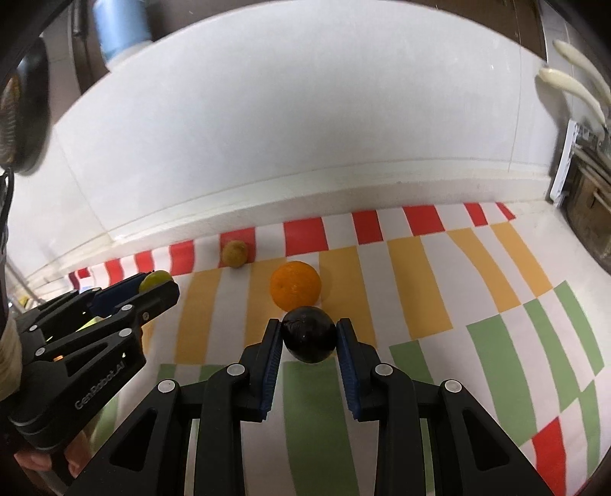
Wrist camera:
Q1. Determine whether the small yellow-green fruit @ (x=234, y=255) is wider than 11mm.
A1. Yes

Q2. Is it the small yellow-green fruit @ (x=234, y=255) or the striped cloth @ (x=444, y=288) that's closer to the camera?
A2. The striped cloth, it seems.

